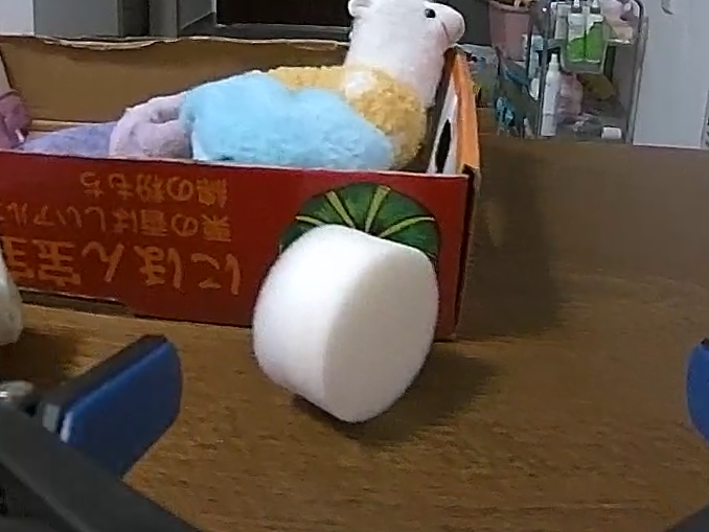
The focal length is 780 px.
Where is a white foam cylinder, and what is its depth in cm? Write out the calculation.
Position in the image: (347, 317)
Endpoints: (306, 398), (385, 239)
Size in pixels = √((385 - 306)² + (398 - 239)²) = 178 px
Real size ≈ 5.5 cm
Depth = focal length · real size / size in pixels = 780 · 5.5 / 178 = 24.1 cm
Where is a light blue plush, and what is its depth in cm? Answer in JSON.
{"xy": [278, 128], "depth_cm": 30.3}
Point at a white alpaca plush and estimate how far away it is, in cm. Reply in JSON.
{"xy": [398, 35], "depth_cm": 43.5}
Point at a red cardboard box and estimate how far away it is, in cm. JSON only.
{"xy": [105, 247], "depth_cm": 28.2}
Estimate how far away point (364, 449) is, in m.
0.236
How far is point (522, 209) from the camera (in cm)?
43.0
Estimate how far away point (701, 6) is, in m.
1.524
